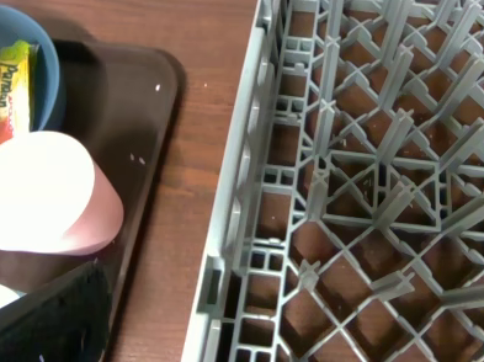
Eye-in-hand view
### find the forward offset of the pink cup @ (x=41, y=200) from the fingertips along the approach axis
approximately 13.2 centimetres

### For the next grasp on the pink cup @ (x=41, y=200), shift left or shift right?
left

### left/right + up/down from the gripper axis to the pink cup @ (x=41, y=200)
15.7 centimetres to the left, 5.7 centimetres down

